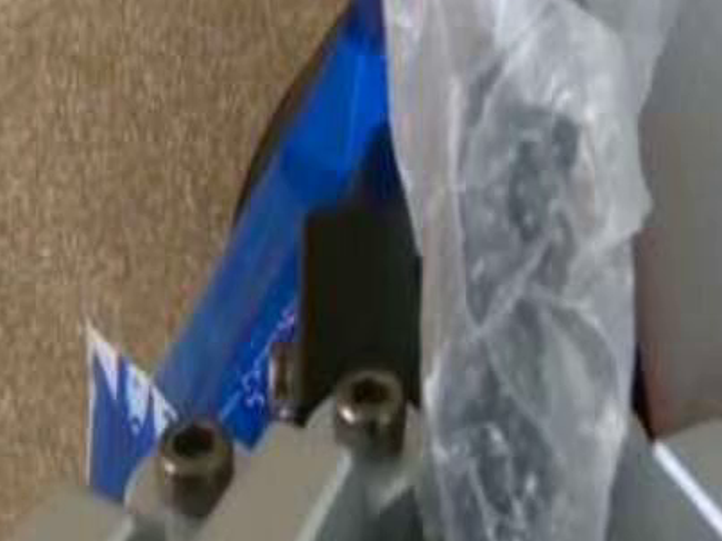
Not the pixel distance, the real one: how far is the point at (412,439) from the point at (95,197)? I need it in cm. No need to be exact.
27 cm.
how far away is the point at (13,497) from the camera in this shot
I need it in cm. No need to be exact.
32 cm.
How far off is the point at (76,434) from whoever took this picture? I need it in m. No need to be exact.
0.33 m.
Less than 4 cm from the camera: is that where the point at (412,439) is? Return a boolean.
False
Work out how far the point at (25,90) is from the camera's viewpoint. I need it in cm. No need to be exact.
34 cm.
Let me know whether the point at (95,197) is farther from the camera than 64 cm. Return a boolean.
False
